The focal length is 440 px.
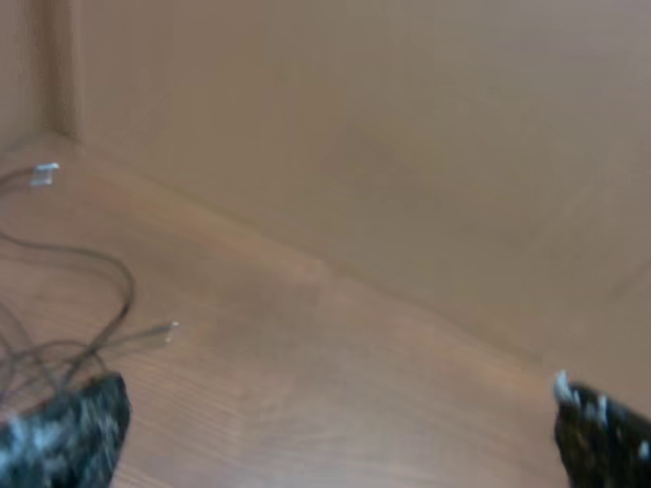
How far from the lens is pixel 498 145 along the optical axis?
51.6 centimetres

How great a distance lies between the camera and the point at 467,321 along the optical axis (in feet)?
2.291

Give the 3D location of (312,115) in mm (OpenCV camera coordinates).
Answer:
(-16, -165, 571)

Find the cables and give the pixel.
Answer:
[42,355]

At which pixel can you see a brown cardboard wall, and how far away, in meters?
(455,164), 0.548 meters

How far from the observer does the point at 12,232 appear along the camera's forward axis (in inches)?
22.97

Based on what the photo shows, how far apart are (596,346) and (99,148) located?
838 millimetres

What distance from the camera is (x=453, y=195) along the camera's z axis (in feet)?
1.881

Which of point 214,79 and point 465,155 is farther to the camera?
point 214,79

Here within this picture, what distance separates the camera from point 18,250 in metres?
0.569

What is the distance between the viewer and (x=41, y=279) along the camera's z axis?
1.806 feet

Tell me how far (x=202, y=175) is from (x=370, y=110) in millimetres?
290

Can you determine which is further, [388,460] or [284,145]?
[284,145]

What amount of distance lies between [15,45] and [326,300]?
54.6cm

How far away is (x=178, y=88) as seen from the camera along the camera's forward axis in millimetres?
610

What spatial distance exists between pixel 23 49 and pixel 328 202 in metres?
0.469

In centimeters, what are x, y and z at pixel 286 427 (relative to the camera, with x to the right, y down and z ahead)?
(-4.4, 21.3, 51.3)

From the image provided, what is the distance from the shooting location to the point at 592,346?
65.0cm

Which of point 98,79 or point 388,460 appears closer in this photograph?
point 388,460
